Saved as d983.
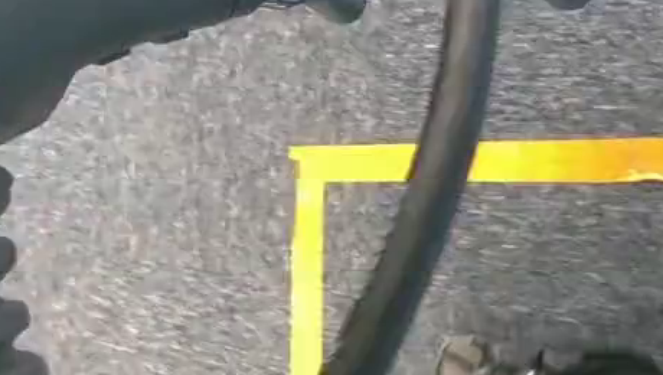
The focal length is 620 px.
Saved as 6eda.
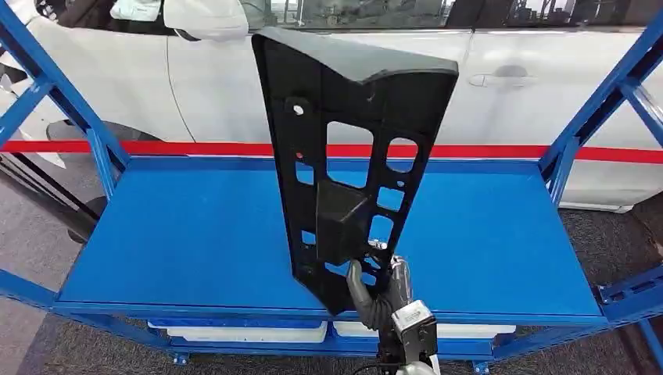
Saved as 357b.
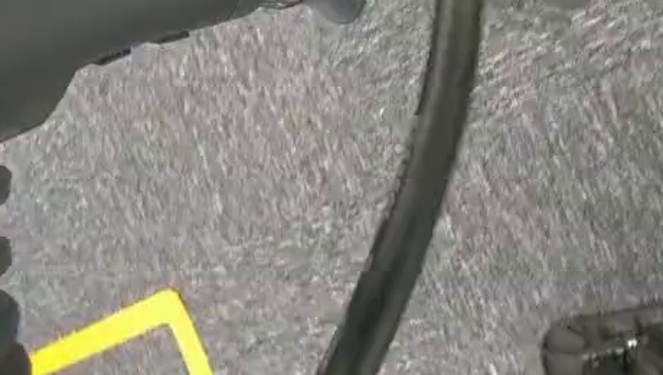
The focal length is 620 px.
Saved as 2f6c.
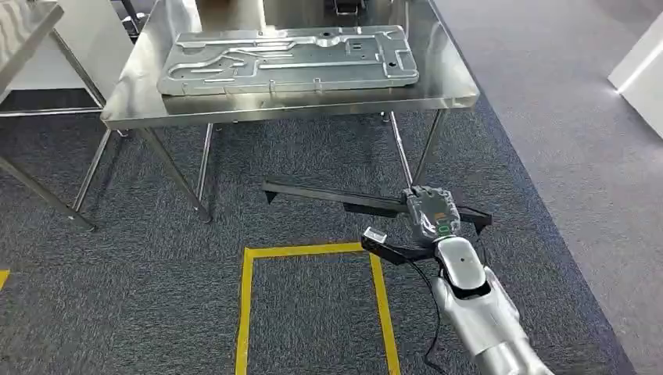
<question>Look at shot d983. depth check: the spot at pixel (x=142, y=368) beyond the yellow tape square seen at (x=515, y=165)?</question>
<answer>Yes.</answer>
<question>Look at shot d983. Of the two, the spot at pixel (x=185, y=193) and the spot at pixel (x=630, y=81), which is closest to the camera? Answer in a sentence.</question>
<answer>The spot at pixel (x=630, y=81) is closer.</answer>
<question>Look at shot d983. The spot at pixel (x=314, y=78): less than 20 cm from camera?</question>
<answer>No.</answer>
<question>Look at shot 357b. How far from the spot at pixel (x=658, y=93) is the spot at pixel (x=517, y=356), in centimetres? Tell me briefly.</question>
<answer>Approximately 22.2 cm.</answer>
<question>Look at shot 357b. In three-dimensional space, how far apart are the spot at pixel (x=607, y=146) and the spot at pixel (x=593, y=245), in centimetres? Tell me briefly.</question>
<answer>Roughly 7.3 cm in a straight line.</answer>
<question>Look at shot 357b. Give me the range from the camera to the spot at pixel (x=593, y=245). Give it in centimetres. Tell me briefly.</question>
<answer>Maybe 42.7 cm.</answer>
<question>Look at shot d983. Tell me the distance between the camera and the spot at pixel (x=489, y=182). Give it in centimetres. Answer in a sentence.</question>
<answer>It's 48.7 cm away.</answer>
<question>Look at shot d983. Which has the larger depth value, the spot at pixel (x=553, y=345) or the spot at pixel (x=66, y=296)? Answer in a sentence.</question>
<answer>The more distant is the spot at pixel (x=66, y=296).</answer>
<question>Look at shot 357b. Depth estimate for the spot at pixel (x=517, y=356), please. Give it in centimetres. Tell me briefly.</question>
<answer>Close to 46.3 cm.</answer>
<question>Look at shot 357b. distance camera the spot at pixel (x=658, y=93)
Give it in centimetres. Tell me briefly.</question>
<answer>Roughly 39.7 cm from the viewpoint.</answer>
